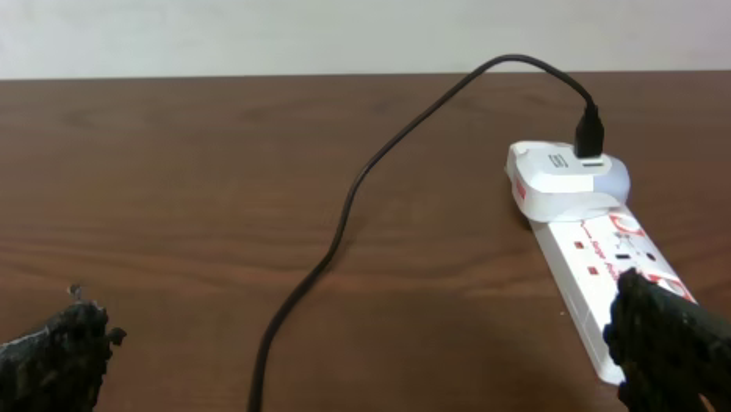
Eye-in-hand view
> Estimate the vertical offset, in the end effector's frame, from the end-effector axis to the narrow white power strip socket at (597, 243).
You'd move 0.110 m down.
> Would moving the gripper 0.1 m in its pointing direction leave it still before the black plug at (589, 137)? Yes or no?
yes
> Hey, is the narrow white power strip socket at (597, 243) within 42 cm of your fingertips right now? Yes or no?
yes
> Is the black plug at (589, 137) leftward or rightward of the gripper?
The black plug at (589, 137)? right.
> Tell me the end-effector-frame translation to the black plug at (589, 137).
It's 0.160 m right, 0.056 m down and 0.232 m forward.
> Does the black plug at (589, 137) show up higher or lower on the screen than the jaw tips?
The black plug at (589, 137) is higher in the picture.
